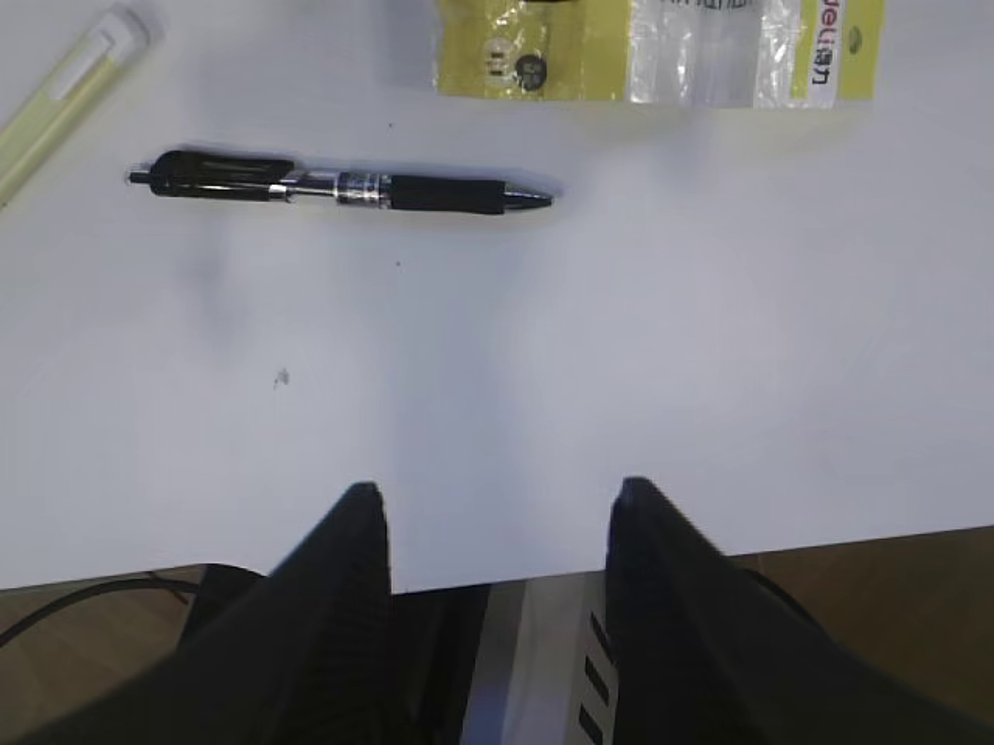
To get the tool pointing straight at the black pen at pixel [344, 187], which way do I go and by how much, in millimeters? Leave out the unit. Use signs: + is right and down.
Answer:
[-47, -15]
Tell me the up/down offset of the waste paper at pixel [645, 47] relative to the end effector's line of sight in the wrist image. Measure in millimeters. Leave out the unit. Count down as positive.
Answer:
-59
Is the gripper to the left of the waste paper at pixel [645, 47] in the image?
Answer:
Yes.
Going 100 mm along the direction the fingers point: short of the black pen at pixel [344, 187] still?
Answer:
Yes.
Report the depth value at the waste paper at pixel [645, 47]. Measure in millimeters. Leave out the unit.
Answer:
227
